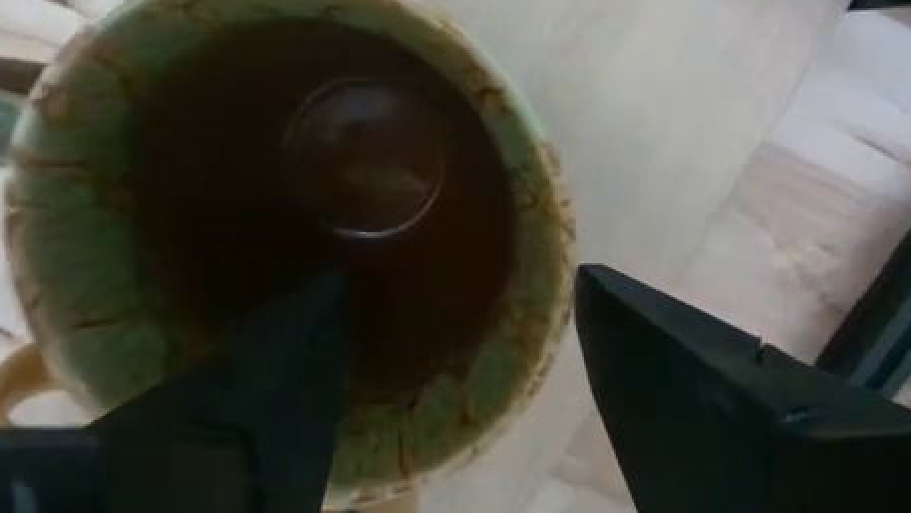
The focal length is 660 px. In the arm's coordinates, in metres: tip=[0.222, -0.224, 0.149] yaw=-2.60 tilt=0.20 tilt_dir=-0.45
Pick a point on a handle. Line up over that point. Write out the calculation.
Handle: at (19, 380)
Spot straight below the gripper: (470, 171)
Error right in the image ≈ -0.130 m
Error up in the image ≈ -0.057 m
Image right, in the arm's axes = (cos(yaw), sin(yaw)) = (cos(-2.60), sin(-2.60)) = (-0.857, -0.516)
Image up, in the arm's axes = (-sin(yaw), cos(yaw)) = (0.516, -0.857)
Move = error right * image right + error up * image up = -0.130 * (-0.857, -0.516) + (-0.057) * (0.516, -0.857) = (0.082, 0.116) m
Goal = tip + move = (0.222, -0.224) + (0.082, 0.116) = (0.304, -0.108) m
Length of the move = sqrt(0.082^2 + 0.116^2) = 0.142 m
Lined up to begin with (within 0.02 m)? 0.142 >= 0.02, so no
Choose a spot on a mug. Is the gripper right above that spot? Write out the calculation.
Mug: at (63, 188)
Spot straight below the gripper: (470, 171)
Error right in the image ≈ -0.074 m
Error up in the image ≈ 0.013 m (measured parallel to the ground, though from here the point appears below the landing spot)
Image right, in the arm's axes = (cos(yaw), sin(yaw)) = (cos(-2.60), sin(-2.60)) = (-0.857, -0.516)
Image up, in the arm's axes = (-sin(yaw), cos(yaw)) = (0.516, -0.857)
Move = error right * image right + error up * image up = -0.074 * (-0.857, -0.516) + 0.013 * (0.516, -0.857) = (0.070, 0.027) m
Goal = tip + move = (0.222, -0.224) + (0.070, 0.027) = (0.292, -0.197) m
Length of the move = sqrt(0.070^2 + 0.027^2) = 0.075 m
Lined up (within 0.02 m)? 0.075 >= 0.02, so no
